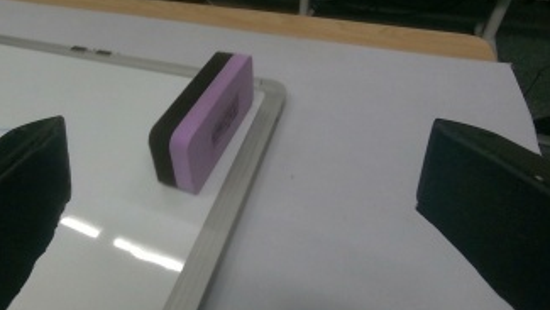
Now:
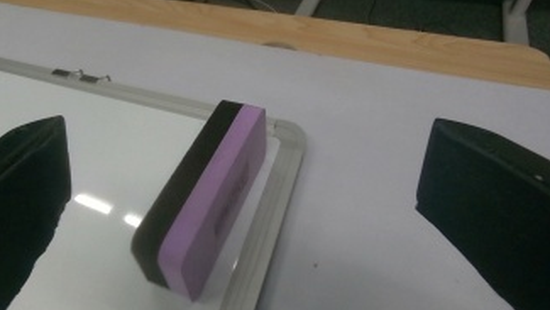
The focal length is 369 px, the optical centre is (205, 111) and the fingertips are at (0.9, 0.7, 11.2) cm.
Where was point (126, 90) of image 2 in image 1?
[136, 60]
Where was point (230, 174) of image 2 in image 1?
[224, 96]
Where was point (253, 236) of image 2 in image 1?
[240, 157]
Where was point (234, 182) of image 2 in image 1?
[227, 106]
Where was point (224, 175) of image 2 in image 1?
[219, 94]
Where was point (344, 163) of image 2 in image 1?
[317, 110]
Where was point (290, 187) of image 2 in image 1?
[272, 122]
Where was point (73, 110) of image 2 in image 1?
[90, 75]
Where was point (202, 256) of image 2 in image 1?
[202, 154]
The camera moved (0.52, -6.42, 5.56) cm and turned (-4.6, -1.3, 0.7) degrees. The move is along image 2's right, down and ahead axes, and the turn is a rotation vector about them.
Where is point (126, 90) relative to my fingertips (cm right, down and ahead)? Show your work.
Match in image 1: (136, 60)
Lens distortion: small
Without the rotation = (136, 60) rotated by (4.6, 1.3, -0.7) degrees = (143, 30)
Parallax in y = 30 - 90 = -60 px
Pixels from centre = 30 - 111 = -81 px
Depth = (focal length * move down - pixels from centre * move ahead) / parallax = (369 * (-6.42) - (-81) * 5.56) / (-60) = (-2368.98 - (-450.36)) / (-60) = -1918.62 / (-60) = 32.0 cm
Right of the camera = (x - centre x) * depth / focal length = (126 - 205) * 32.0 / 369 = -6.9 cm
Down from the camera = (y - centre y) * depth / focal length = (90 - 111) * 32.0 / 369 = -1.8 cm
From the fingertips = (right, down, depth) - fingertips = (-6.9, -1.8, 32.0) - (0.9, 0.7, 11.2) = (-7.8, -2.5, 20.8) cm
Would the fingertips close on that exact spot? no
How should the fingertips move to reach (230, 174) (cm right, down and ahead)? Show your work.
Match in image 1: (224, 96)
Lens distortion: small
Without the rotation = (224, 96) rotated by (4.6, 1.3, -0.7) degrees = (232, 66)
Parallax in y = 66 - 174 = -108 px
Pixels from centre = 66 - 111 = -45 px
Depth = (focal length * move down - pixels from centre * move ahead) / parallax = (369 * (-6.42) - (-45) * 5.56) / (-108) = (-2368.98 - (-250.2)) / (-108) = -2118.78 / (-108) = 19.6 cm
Right of the camera = (x - centre x) * depth / focal length = (230 - 205) * 19.6 / 369 = 1.3 cm
Down from the camera = (y - centre y) * depth / focal length = (174 - 111) * 19.6 / 369 = 3.3 cm
From the fingertips = (right, down, depth) - fingertips = (1.3, 3.3, 19.6) - (0.9, 0.7, 11.2) = (0.4, 2.6, 8.4) cm
Would the fingertips close on that exact spot? no
